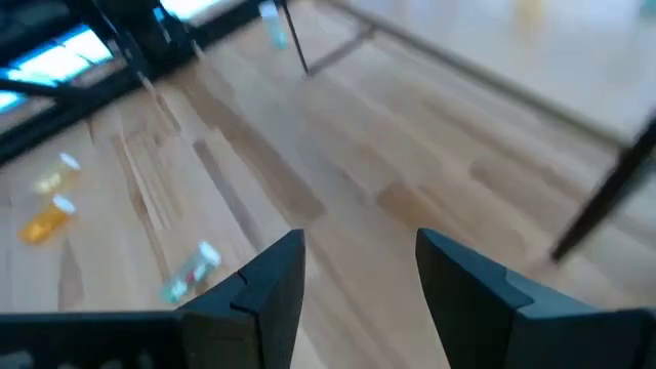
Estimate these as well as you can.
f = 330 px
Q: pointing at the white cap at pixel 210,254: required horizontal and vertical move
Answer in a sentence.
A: Aligning the claw with the white cap at pixel 210,254 in the gripper frame takes 5.5 inches to the left and 5.1 inches down.
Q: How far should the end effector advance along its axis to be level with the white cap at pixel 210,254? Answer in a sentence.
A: Measured along the approach axis, the fingertips are short of the white cap at pixel 210,254 by 7.7 inches.
